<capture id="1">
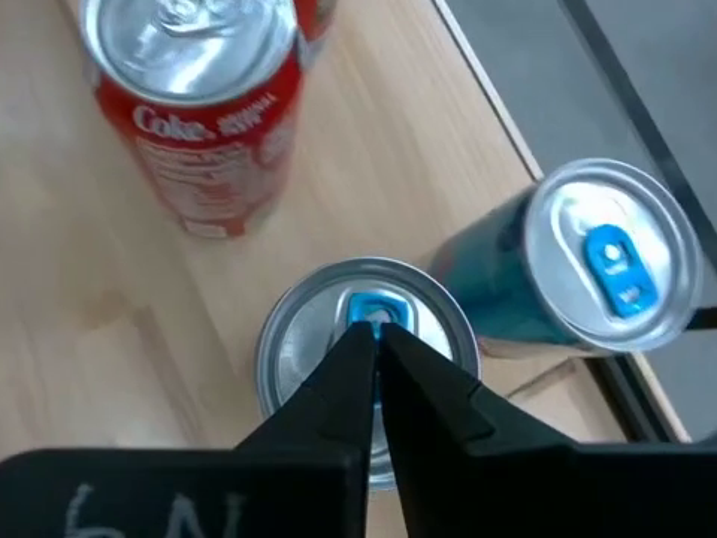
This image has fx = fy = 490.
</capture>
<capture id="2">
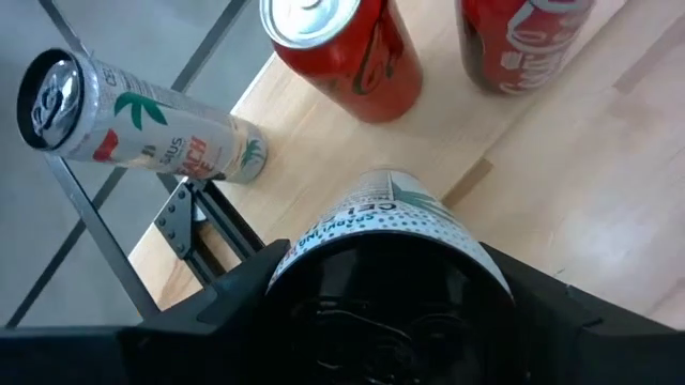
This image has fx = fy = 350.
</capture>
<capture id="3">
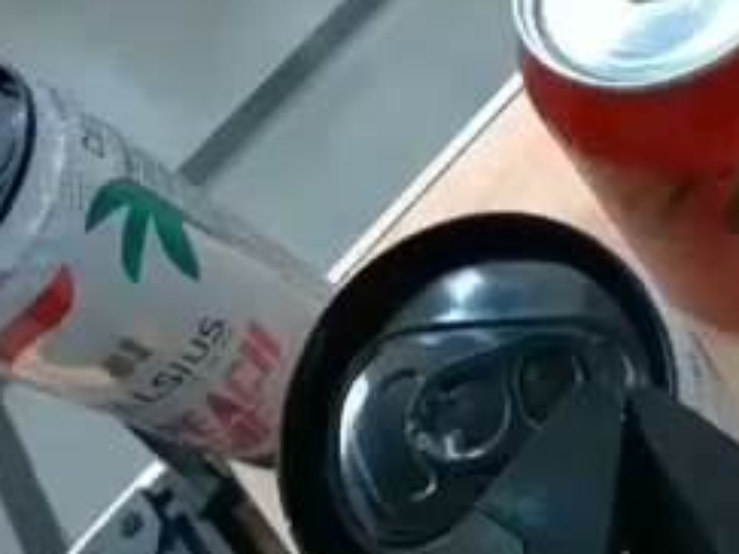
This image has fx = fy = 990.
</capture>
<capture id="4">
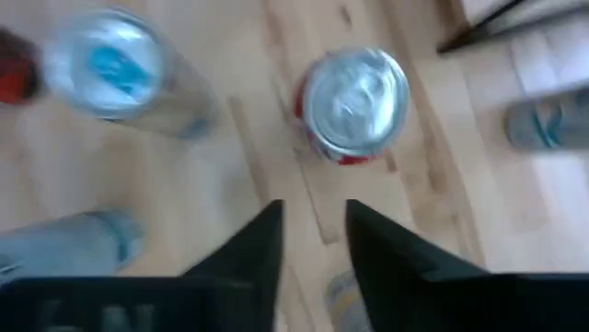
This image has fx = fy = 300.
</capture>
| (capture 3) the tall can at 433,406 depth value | 0.13 m |
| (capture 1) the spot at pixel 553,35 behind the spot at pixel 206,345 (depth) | 1.17 m |
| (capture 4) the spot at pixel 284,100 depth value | 0.28 m |
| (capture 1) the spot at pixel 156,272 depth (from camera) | 0.27 m |
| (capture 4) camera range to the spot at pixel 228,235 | 0.27 m |
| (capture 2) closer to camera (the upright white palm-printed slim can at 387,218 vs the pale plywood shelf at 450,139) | The upright white palm-printed slim can |
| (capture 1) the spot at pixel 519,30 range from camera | 1.41 m |
